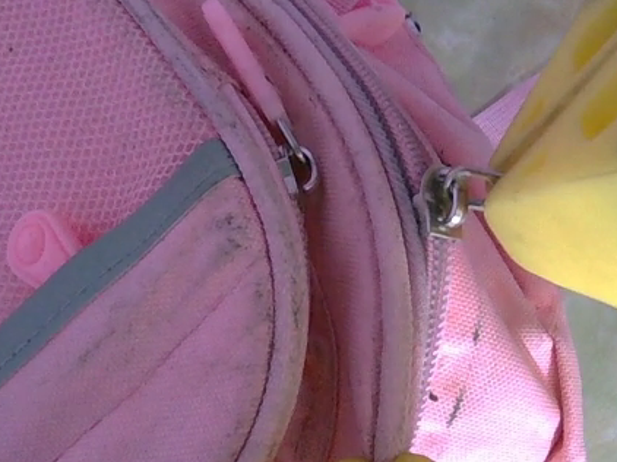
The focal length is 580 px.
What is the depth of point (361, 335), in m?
0.11
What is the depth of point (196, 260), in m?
0.11
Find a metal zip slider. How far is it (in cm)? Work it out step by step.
Location: (446, 202)
Opposite edges: (430, 235), (466, 168)
Span in pixels = √((466 - 430)² + (235 - 168)²) = 76 px
Real span ≈ 1.4 cm
Distance = focal length × real span / span in pixels = 580 × 1.4 / 76 = 10.7 cm
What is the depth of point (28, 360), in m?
0.11
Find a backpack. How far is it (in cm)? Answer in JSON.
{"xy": [228, 161], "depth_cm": 10.9}
